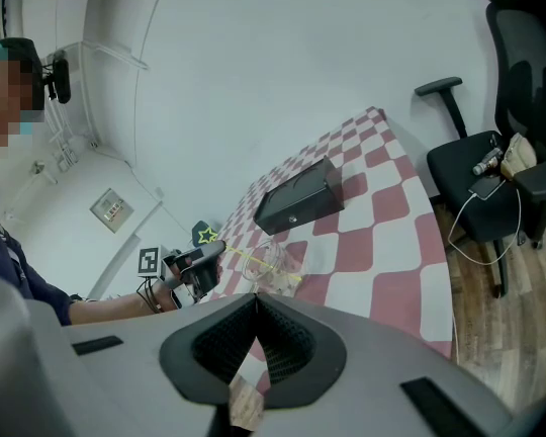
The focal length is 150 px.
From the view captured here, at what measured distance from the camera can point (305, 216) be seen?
14.73 inches

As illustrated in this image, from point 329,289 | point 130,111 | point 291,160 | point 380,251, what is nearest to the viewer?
point 380,251

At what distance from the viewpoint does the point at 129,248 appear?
5.422ft

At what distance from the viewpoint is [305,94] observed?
638mm

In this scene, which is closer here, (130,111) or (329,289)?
(329,289)

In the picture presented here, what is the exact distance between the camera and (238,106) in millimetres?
783

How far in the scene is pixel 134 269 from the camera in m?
1.651

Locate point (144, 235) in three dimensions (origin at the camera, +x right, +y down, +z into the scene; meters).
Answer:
(-1.924, 0.256, 1.828)

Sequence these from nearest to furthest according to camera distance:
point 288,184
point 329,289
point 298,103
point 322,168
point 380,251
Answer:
point 380,251 → point 329,289 → point 322,168 → point 288,184 → point 298,103

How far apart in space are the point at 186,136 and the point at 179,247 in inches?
70.30

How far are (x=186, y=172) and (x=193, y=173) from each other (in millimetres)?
110

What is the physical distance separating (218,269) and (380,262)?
325mm

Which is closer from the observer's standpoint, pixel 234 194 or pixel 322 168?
pixel 322 168

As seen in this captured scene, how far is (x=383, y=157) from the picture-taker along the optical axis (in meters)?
0.328

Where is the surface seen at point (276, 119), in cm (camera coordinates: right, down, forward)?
(2.9, -56.6, 79.0)

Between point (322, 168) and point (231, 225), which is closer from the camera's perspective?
point (322, 168)

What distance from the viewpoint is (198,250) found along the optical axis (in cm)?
28.9

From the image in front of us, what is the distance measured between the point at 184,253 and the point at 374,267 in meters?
0.342

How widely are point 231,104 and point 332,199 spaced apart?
0.884 metres

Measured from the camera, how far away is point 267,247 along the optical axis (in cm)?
31.8

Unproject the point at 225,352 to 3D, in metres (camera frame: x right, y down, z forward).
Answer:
(-0.024, 0.075, 0.066)

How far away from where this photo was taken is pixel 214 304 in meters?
0.083

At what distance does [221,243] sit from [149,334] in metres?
0.280
